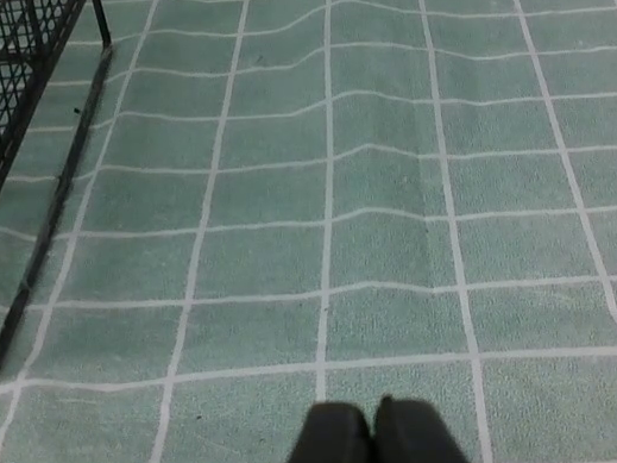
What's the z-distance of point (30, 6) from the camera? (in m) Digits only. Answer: 0.485
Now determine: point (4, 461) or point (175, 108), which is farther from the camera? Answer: point (175, 108)
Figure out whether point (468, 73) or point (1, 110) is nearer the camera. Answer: point (1, 110)
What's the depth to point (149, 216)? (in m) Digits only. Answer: 0.464
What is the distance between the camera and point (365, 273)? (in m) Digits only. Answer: 0.418
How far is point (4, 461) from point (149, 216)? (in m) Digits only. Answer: 0.138
